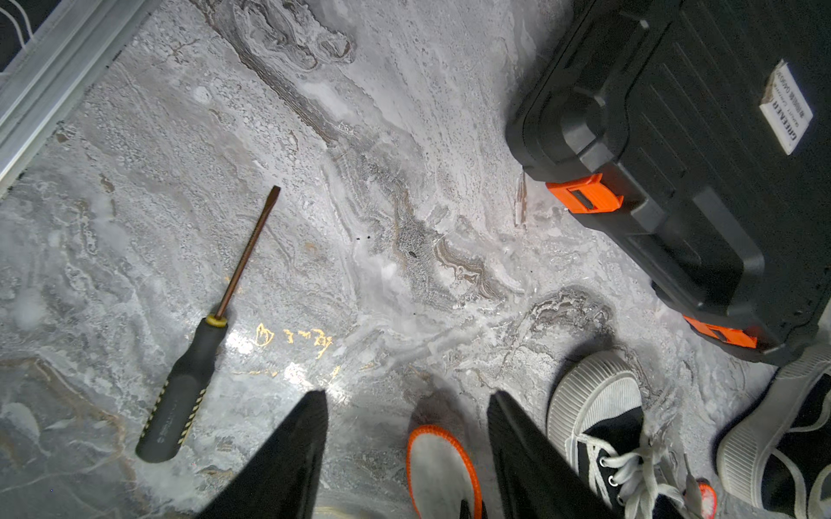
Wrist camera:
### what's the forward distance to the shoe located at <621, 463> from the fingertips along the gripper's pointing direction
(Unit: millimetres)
about 91 mm

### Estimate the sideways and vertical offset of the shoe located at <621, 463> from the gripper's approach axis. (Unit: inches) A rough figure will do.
right: 8 in; down: 8 in

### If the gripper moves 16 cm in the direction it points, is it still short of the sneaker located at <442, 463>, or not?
no

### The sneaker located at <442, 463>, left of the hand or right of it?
right

